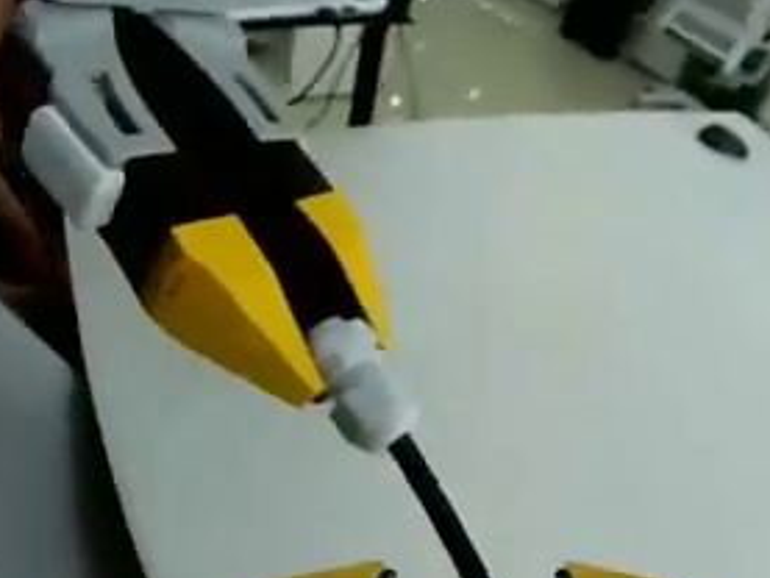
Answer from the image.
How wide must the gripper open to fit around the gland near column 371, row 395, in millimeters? 17 millimeters or so.
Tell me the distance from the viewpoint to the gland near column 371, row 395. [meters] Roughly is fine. Depth: 0.13 meters.
